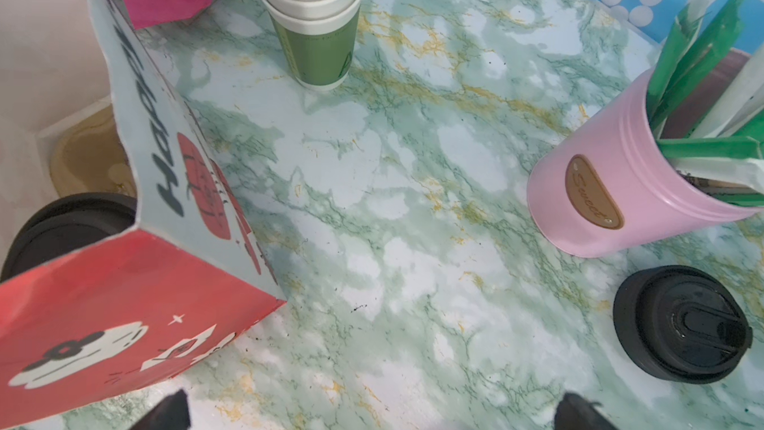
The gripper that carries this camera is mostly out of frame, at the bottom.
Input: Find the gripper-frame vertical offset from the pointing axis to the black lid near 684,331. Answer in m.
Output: 0.137 metres down.
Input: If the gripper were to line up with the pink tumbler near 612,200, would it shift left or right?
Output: Right.
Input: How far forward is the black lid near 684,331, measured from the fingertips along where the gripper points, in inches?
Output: 6.7 inches.
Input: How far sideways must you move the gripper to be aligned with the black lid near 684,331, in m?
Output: 0.259 metres to the right.
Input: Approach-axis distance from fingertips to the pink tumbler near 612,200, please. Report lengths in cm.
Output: 17.7 centimetres.
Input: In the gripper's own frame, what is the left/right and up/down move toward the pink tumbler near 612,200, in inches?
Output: 6.9 inches to the right / 1.2 inches down.
